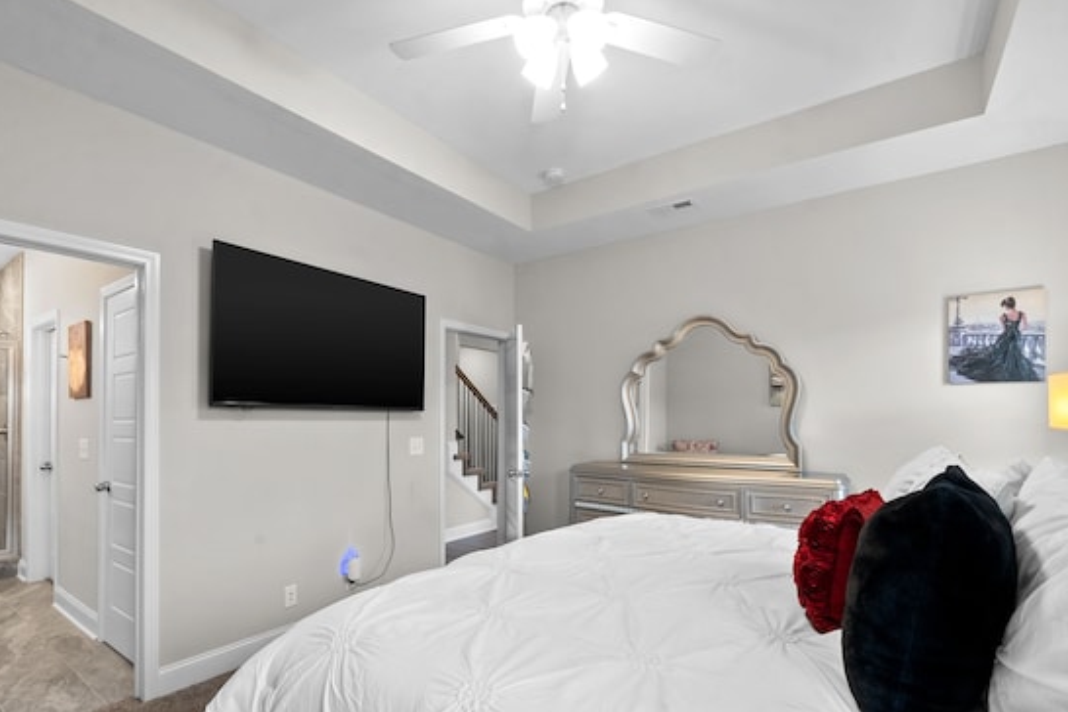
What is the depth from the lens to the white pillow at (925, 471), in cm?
185.6
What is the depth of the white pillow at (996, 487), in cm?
153.3
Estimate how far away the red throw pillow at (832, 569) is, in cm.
120.9
